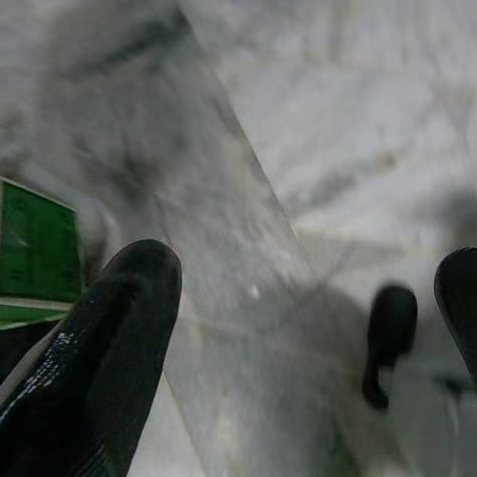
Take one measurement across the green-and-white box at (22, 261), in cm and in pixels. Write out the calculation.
Actual span ≈ 23.4 cm
Opposite edges: (22, 186), (22, 324)
Span in the image = 324 - 186 = 138 px
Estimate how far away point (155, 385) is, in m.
0.087
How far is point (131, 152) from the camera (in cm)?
77.5
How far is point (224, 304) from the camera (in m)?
0.699
